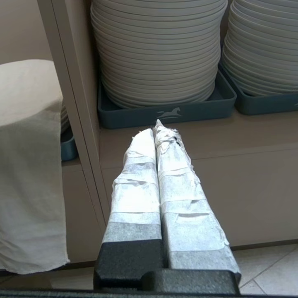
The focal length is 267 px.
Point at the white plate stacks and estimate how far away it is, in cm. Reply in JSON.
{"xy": [157, 50], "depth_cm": 42.4}
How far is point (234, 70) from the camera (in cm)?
54.2
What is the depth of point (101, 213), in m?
0.538
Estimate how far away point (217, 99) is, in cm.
48.0
